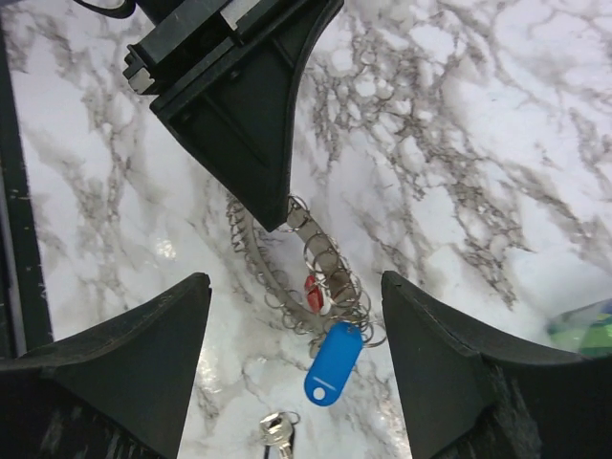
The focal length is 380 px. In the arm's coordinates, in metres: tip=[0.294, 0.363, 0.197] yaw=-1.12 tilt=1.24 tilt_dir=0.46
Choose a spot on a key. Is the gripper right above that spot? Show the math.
Key: at (274, 426)
Spot straight below the gripper: (307, 330)
Offset right in the picture ≈ -0.026 m
Offset up in the picture ≈ -0.072 m
Picture right, in the arm's axes = (cos(yaw), sin(yaw)) = (cos(-1.12), sin(-1.12)) = (0.436, -0.900)
Picture up, in the arm's axes = (-sin(yaw), cos(yaw)) = (0.900, 0.436)
Move = offset right × picture right + offset up × picture up = -0.026 × (0.436, -0.900) + (-0.072) × (0.900, 0.436) = (-0.076, -0.008) m
Target = tip + move = (0.294, 0.363) + (-0.076, -0.008) = (0.218, 0.355) m
Distance to move = √((-0.076)² + (-0.008)²) = 0.076 m
Lined up (within 0.02 m)? 0.076 ≥ 0.02, so no
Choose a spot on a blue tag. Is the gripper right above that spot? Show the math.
Blue tag: at (328, 375)
Spot straight below the gripper: (307, 330)
Offset right in the picture ≈ 0.014 m
Offset up in the picture ≈ -0.035 m
Picture right, in the arm's axes = (cos(yaw), sin(yaw)) = (cos(-1.12), sin(-1.12)) = (0.436, -0.900)
Picture up, in the arm's axes = (-sin(yaw), cos(yaw)) = (0.900, 0.436)
Move = offset right × picture right + offset up × picture up = 0.014 × (0.436, -0.900) + (-0.035) × (0.900, 0.436) = (-0.025, -0.028) m
Target = tip + move = (0.294, 0.363) + (-0.025, -0.028) = (0.269, 0.335) m
Distance to move = √((-0.025)² + (-0.028)²) = 0.038 m
Lined up (within 0.02 m)? 0.038 ≥ 0.02, so no
